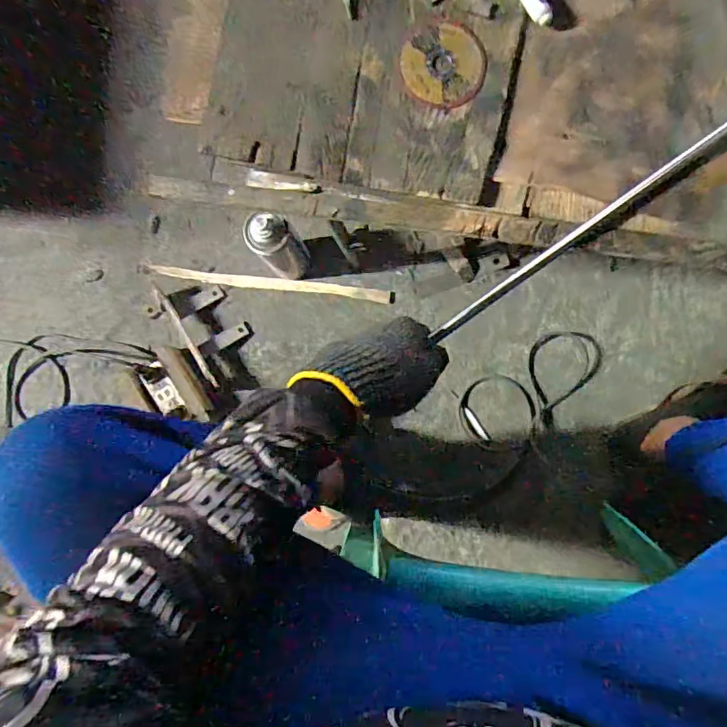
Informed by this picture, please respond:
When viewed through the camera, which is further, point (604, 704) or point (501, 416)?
point (501, 416)

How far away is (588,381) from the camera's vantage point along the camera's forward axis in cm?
80.9

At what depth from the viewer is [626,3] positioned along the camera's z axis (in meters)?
0.440

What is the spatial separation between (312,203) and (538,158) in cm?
19.4

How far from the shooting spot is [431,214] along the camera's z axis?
0.453m

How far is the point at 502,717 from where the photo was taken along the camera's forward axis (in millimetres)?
292

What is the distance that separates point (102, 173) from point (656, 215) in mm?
761

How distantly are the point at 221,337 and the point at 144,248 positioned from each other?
0.192 m

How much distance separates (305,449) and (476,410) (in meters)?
0.517

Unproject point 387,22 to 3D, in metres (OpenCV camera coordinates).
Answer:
(0.020, -0.279, 0.439)

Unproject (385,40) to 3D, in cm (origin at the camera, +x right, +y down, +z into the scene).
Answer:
(1.8, -26.4, 43.8)

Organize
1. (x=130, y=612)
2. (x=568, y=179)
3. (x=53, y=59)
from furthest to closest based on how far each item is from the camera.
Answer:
(x=53, y=59) → (x=568, y=179) → (x=130, y=612)

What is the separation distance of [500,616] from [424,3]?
1.633ft

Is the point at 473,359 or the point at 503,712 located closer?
the point at 503,712

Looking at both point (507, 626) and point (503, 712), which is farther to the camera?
point (507, 626)

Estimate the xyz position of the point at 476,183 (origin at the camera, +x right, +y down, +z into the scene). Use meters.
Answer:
(0.094, -0.151, 0.448)

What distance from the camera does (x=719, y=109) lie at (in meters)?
0.438

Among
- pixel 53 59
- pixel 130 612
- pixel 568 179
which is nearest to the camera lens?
pixel 130 612

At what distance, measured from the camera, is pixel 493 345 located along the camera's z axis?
82.1cm

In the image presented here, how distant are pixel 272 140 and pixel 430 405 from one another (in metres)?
0.493

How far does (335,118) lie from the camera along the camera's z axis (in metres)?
0.440

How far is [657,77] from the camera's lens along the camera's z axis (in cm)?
44.2

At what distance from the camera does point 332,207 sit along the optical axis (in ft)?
1.537
